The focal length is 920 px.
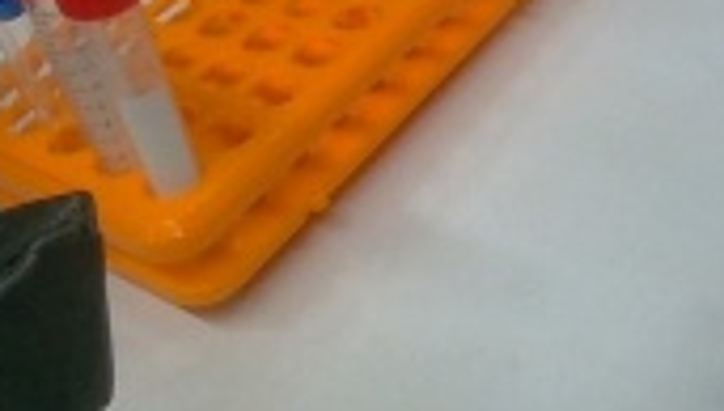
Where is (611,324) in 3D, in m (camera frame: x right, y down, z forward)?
(0.074, 0.035, 0.265)

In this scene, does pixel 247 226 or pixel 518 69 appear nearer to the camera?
pixel 247 226

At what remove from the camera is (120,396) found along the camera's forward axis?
0.929 ft

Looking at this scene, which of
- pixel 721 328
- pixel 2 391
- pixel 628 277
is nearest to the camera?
pixel 2 391

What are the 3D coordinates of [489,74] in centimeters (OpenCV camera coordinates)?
(5.1, -5.2, 36.0)

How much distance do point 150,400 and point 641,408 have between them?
14.2cm

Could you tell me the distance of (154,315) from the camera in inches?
11.95

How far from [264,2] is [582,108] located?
4.99 inches

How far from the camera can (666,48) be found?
1.151 ft

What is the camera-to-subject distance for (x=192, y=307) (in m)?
0.303

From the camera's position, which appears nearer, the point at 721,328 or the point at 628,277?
the point at 721,328

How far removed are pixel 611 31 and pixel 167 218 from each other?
0.655 ft

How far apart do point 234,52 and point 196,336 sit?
96 millimetres

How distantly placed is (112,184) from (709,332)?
178 millimetres

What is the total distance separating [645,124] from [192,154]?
0.160m

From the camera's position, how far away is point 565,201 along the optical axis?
0.998 ft

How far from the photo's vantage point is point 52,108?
30.1cm

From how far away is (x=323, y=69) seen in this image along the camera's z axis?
302 millimetres

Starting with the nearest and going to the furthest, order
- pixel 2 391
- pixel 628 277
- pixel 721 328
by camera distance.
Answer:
1. pixel 2 391
2. pixel 721 328
3. pixel 628 277

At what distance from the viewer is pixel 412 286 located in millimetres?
291

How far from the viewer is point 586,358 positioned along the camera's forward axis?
0.259 meters

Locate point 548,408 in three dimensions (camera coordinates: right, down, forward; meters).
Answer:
(0.051, 0.056, 0.250)

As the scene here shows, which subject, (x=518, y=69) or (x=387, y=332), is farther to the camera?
(x=518, y=69)
